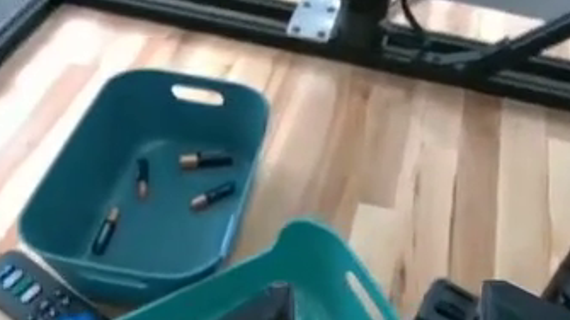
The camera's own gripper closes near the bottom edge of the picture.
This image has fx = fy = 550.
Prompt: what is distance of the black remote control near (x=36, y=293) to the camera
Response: 411 mm.

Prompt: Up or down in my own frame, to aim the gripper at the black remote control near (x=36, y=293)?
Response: Down.

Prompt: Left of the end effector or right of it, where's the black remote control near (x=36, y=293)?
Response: Left.

